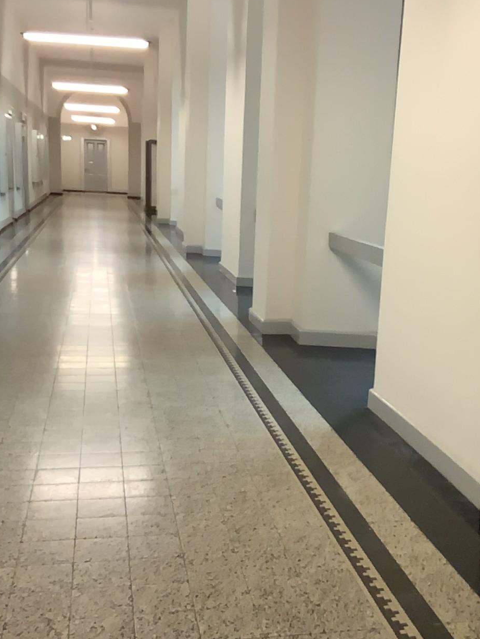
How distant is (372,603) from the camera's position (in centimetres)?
281

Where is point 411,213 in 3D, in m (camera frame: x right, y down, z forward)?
(0.93, -0.57, 4.53)

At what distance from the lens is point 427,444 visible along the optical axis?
4.37 m

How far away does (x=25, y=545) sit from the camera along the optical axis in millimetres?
3200

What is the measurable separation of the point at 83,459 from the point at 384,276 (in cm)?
195

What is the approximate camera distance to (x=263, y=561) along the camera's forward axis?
3.12m

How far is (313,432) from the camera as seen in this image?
4.62m

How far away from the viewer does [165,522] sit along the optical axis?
344 cm

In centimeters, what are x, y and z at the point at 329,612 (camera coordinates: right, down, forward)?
(30, 98, 275)

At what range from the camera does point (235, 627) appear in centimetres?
265

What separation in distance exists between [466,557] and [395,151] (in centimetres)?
237

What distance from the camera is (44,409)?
4.91 meters

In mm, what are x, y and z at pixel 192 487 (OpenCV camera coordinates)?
(-216, 769, 3821)

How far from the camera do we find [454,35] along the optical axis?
4084mm
